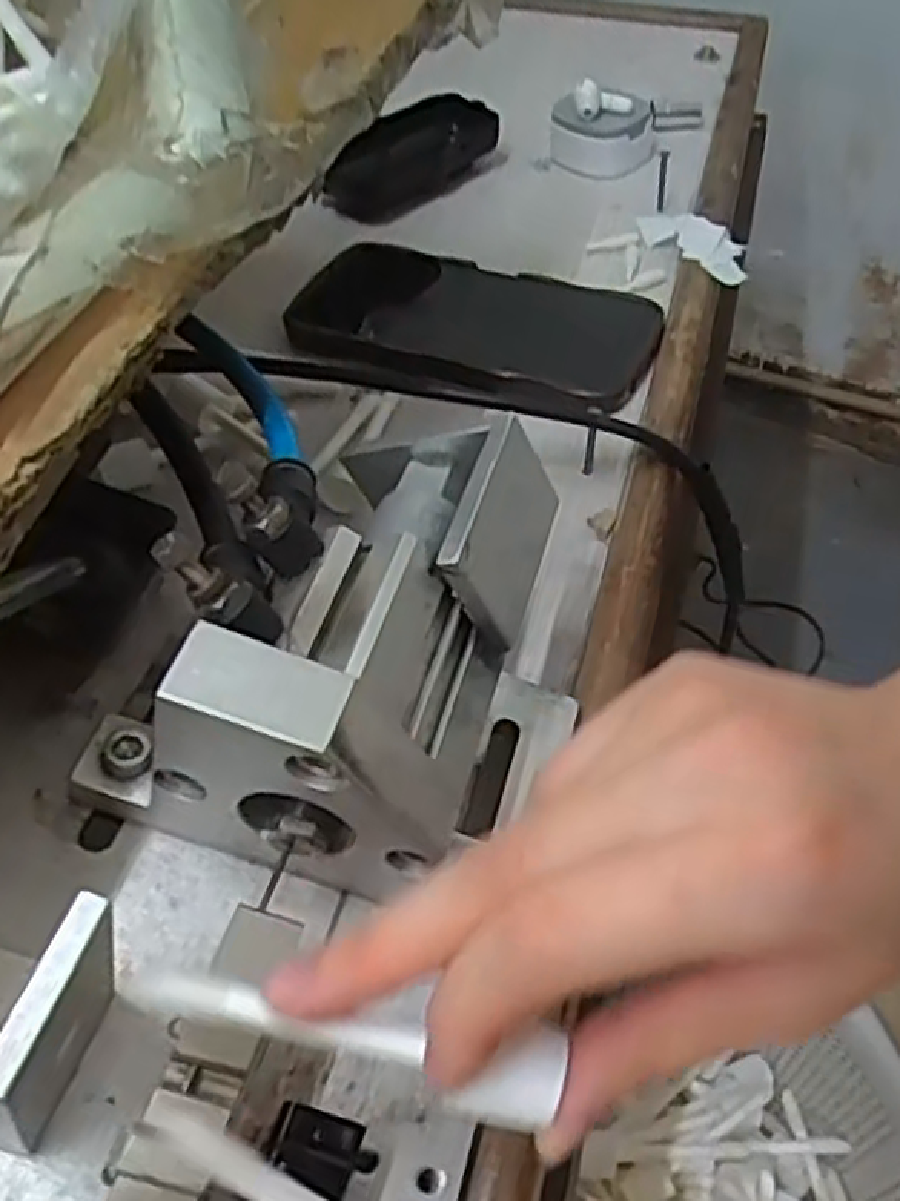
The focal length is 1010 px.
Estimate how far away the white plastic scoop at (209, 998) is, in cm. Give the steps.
Endpoints: (120, 995), (569, 1063)
Actual size: about 8.5 cm
Size in the image = sqrt((569 - 120)^2 + (1063 - 995)^2) = 454 px
Depth = focal length * actual size / size in the image = 1010 * 8.5 / 454 = 18.9 cm
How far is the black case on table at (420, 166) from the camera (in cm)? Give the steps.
Endpoints: (322, 202), (497, 113)
Actual size: about 11.1 cm
Size in the image = sqrt((497 - 322)^2 + (202 - 113)^2) = 196 px
Depth = focal length * actual size / size in the image = 1010 * 11.1 / 196 = 57.2 cm
